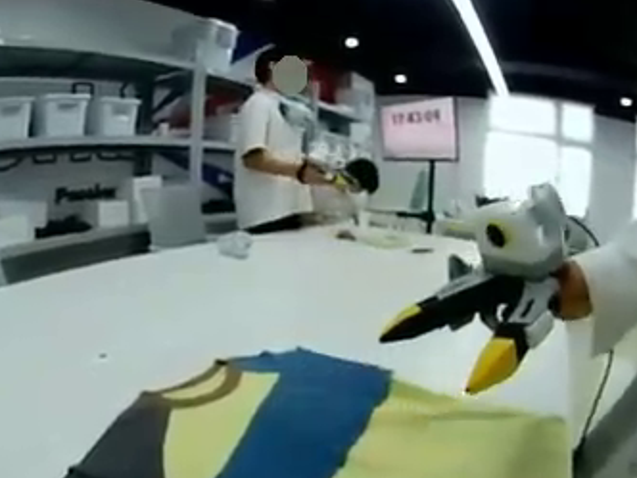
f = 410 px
Prompt: The surface at 62,189 is how far from the camera (meters)? Number only.
Response: 2.46

Prompt: How far is the surface at 482,315 from me, looking through this camera (meters)? Number only.
Response: 0.37

Prompt: What distance separates the surface at 31,108 from the camera (meters)? Number only.
Response: 1.77

Prompt: Distance, the surface at 446,116 to the surface at 31,108 (meters)? Number only.
Response: 2.24

